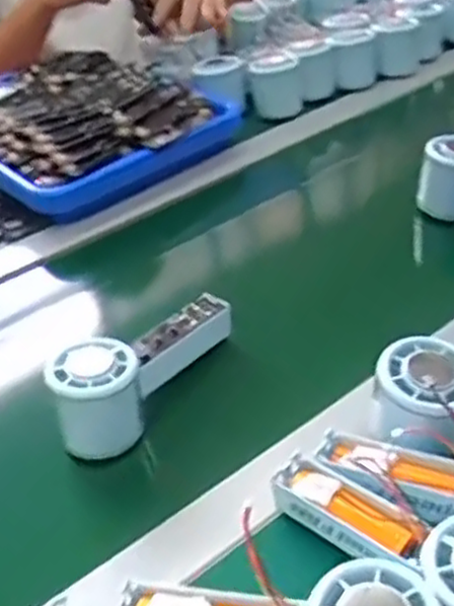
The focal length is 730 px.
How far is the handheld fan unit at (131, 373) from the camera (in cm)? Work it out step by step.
Endpoints: (44, 384), (231, 309)
Actual size: about 13.7 cm
Size in the image = sqrt((231 - 44)^2 + (384 - 309)^2) = 201 px
Distance from the camera = focal length * actual size / size in the image = 730 * 13.7 / 201 = 49.8 cm
